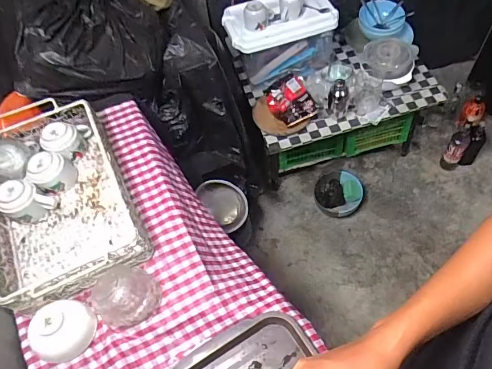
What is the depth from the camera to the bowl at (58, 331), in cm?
68.6
